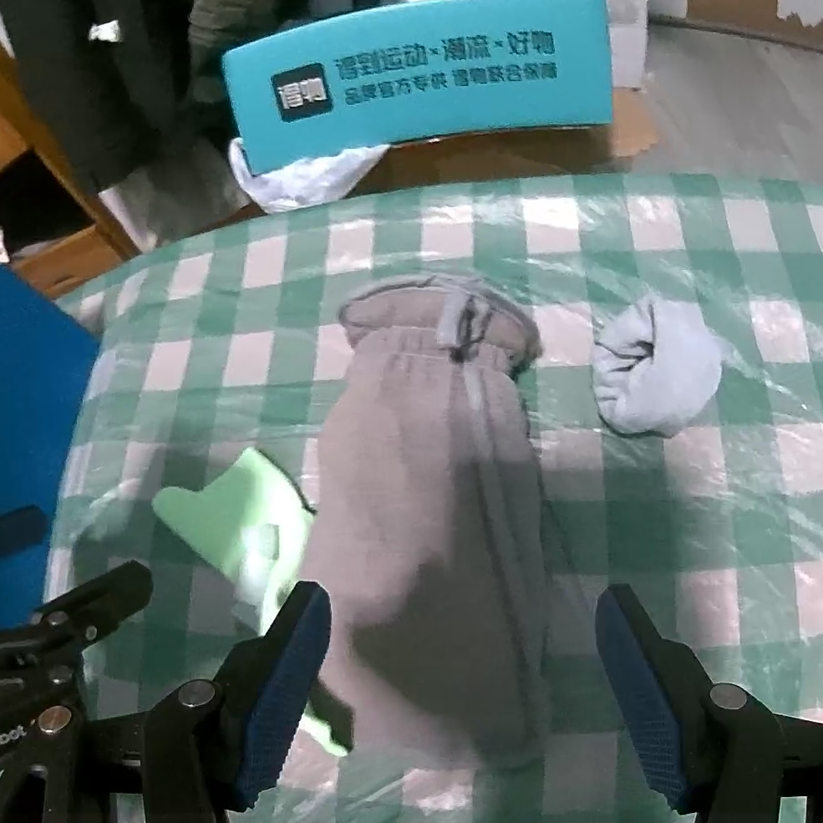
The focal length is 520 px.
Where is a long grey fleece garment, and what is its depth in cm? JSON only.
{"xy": [427, 493], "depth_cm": 20.5}
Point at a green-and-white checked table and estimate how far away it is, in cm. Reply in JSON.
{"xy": [820, 468], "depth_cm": 21.0}
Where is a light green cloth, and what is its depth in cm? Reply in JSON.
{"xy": [235, 510], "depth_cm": 25.0}
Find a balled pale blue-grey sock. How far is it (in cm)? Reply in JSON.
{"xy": [657, 376], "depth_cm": 20.3}
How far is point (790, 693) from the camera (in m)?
0.178
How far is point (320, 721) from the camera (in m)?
0.192
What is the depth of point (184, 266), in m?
0.306
